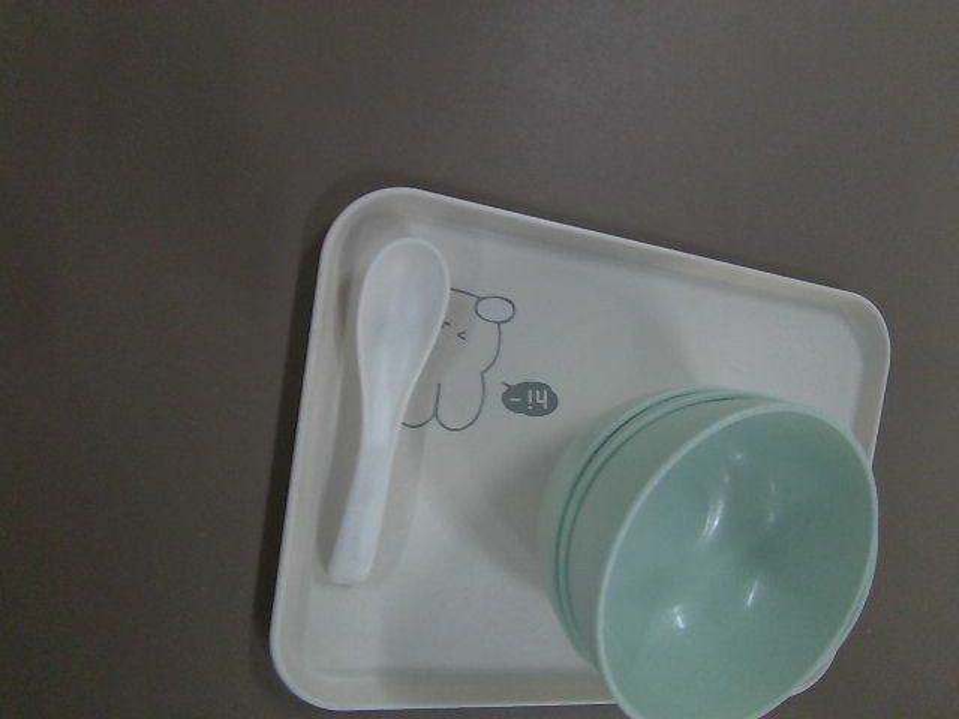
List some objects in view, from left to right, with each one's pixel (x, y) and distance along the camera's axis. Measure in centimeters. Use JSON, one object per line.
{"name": "white spoon", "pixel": [405, 289], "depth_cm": 28.1}
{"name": "white tray", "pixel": [555, 327], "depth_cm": 32.4}
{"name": "light green bowl", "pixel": [721, 557], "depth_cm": 33.1}

